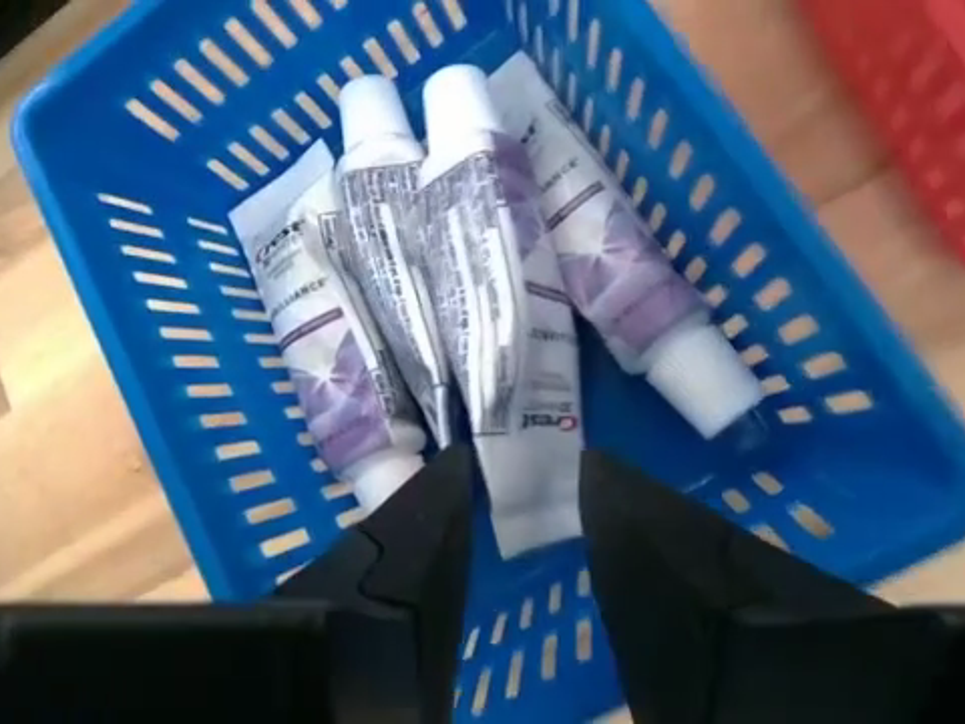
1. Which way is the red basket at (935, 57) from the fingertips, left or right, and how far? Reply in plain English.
2.3 inches to the right, more or less.
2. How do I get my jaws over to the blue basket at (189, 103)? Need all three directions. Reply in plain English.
Move 2.9 inches to the left, 2.4 inches up and 2.4 inches forward.
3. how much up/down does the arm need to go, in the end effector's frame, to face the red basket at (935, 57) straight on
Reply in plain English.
Offset is 2.6 inches up.
